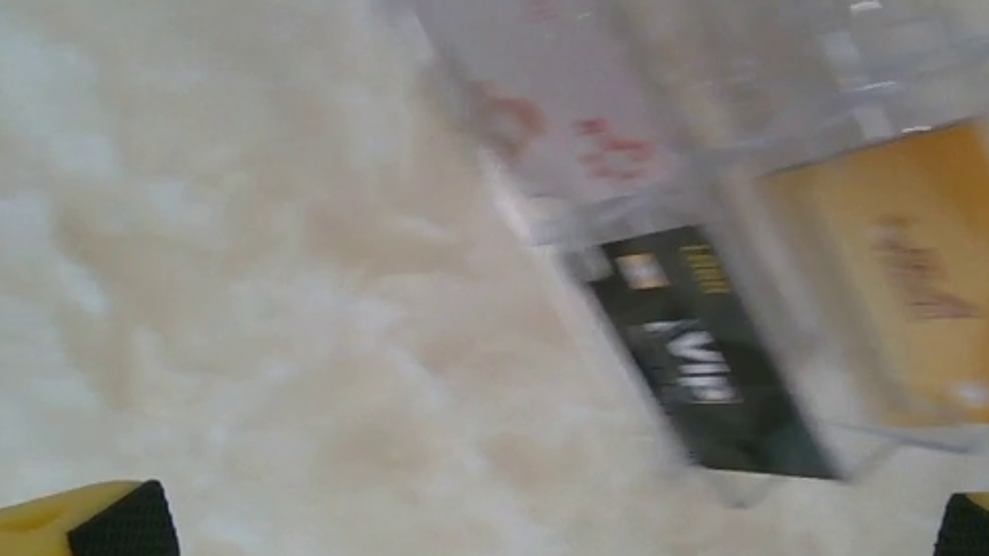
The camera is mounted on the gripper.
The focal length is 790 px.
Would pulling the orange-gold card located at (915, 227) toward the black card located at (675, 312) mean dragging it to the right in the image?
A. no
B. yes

A.

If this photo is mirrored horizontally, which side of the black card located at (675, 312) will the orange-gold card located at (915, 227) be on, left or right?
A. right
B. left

B.

